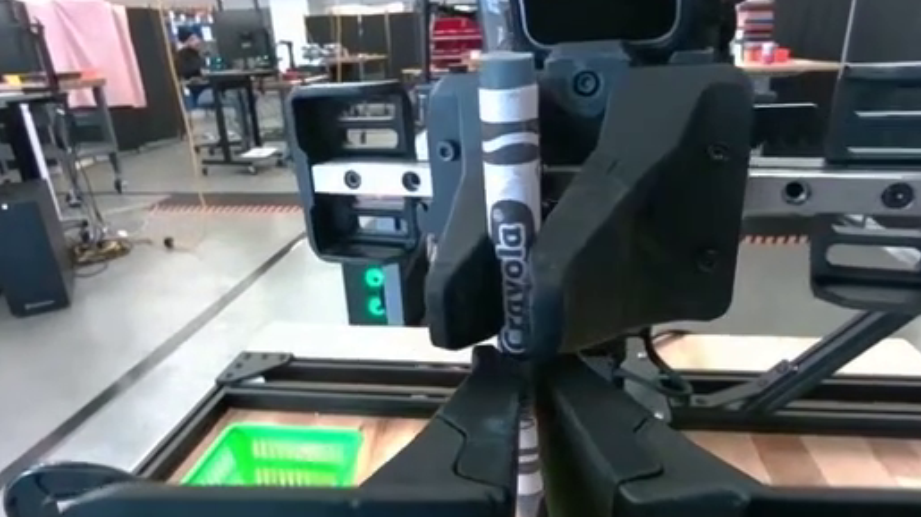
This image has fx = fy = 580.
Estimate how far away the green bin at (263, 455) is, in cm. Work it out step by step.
Real span ≈ 11.4 cm
Edge pixels: (202, 454), (356, 454)
Apparent span = 356 − 202 = 154 px
Depth = focal length × real span / apparent span = 580 × 11.4 / 154 = 42.9 cm
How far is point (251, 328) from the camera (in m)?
2.68
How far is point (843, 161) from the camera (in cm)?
13.9
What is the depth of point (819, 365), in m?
0.49
